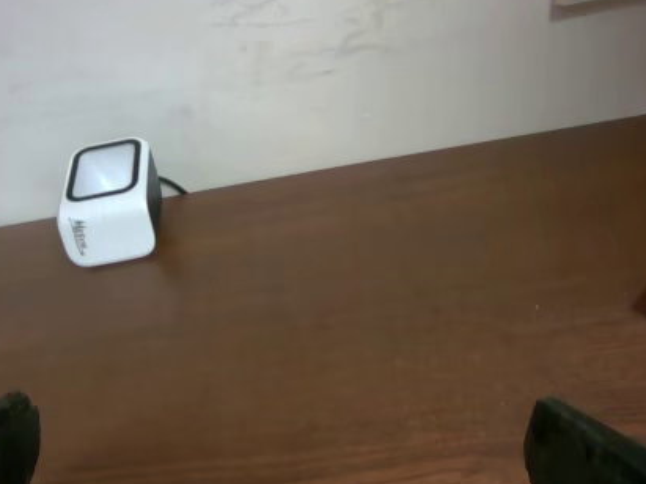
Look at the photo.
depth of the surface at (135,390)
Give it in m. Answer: The surface at (135,390) sits about 0.340 m away.
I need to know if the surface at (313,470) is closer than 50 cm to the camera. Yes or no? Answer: Yes
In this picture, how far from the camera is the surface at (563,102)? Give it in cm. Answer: The camera is 62.1 cm from the surface at (563,102).
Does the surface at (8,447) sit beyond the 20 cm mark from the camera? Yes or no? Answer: No
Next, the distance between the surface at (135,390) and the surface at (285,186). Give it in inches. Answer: Approximately 12.7 in.
